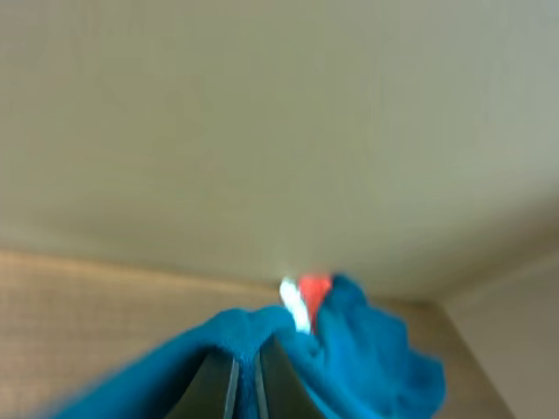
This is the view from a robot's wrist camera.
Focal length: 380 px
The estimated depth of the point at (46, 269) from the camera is 38 cm.
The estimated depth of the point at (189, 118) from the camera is 32 cm.
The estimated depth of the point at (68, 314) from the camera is 37 cm.
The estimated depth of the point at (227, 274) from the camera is 54 cm.
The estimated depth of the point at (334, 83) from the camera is 33 cm.
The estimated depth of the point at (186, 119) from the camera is 32 cm.
